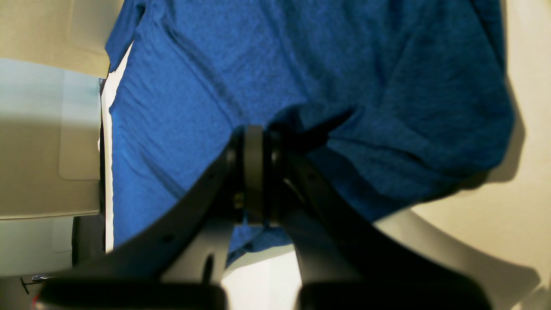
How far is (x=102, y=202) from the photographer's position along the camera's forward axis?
65.0cm

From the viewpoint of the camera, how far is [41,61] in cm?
57.1

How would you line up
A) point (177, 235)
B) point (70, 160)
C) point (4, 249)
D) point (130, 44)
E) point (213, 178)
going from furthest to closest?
point (4, 249)
point (70, 160)
point (130, 44)
point (213, 178)
point (177, 235)

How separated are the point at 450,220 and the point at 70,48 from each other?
0.801 meters

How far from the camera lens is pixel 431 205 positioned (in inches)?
3.55

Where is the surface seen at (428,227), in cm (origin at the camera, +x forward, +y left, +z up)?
(9.1, -6.0, -2.8)

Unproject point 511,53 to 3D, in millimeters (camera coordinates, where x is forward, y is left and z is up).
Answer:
(80, -82, 35)

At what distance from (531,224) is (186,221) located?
106mm

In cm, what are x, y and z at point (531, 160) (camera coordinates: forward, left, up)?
(7.5, -8.3, -0.2)

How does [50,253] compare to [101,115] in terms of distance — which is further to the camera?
[50,253]

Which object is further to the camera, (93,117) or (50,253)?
(50,253)

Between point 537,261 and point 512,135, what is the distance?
41 millimetres

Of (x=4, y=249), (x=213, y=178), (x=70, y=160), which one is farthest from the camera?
(x=4, y=249)

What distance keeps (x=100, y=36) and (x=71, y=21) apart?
0.192 ft

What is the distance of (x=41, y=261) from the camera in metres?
1.136

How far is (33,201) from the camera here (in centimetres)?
58.0

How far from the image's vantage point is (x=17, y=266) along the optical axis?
1080 millimetres

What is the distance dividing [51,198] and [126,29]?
479 millimetres

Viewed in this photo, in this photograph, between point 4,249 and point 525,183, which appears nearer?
point 525,183

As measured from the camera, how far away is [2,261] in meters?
1.049

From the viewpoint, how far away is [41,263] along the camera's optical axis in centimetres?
113.6

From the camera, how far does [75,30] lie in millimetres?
547
